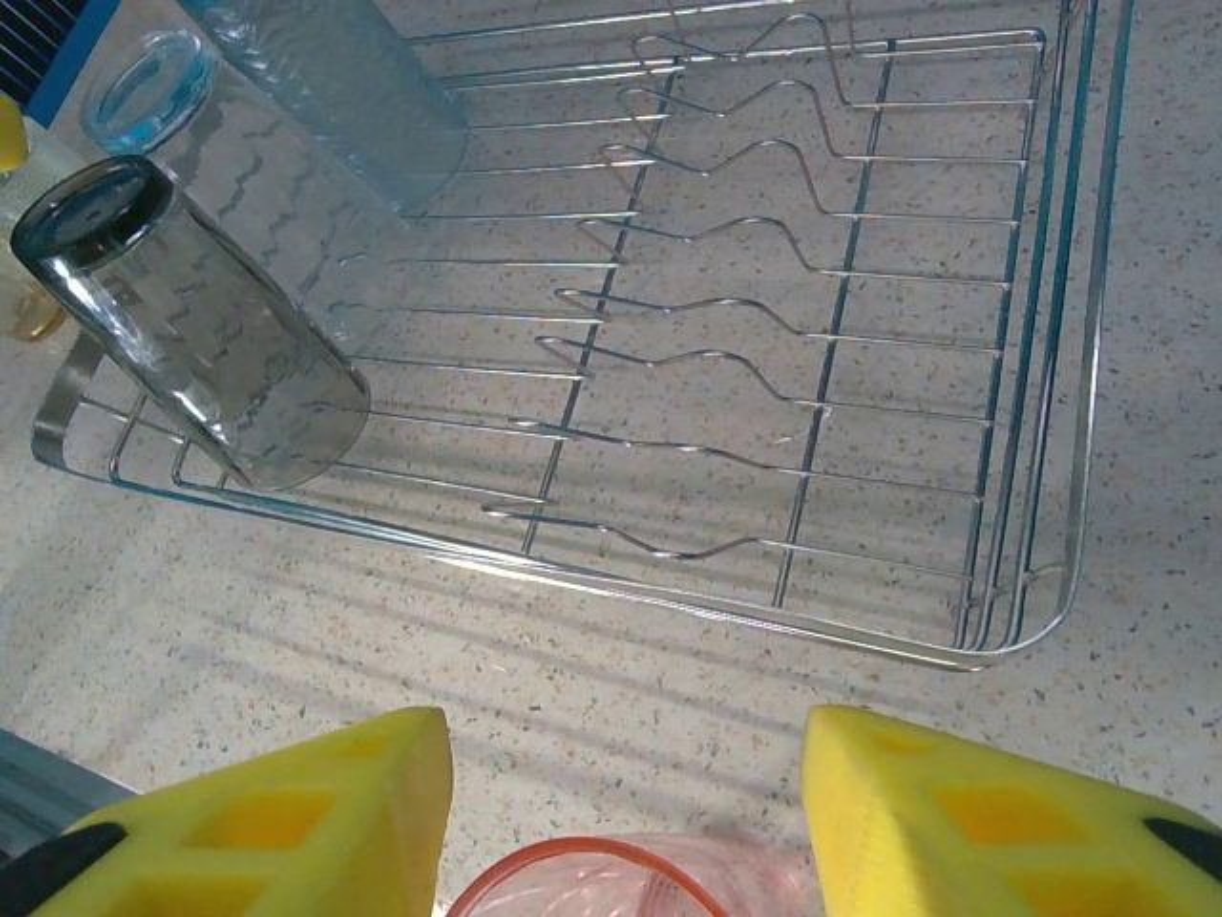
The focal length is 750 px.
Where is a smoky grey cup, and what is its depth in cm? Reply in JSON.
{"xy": [212, 352], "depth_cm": 29.7}
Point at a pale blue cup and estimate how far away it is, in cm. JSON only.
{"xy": [354, 86], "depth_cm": 36.8}
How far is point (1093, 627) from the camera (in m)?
0.264
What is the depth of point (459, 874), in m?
0.309
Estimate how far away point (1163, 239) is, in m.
0.302
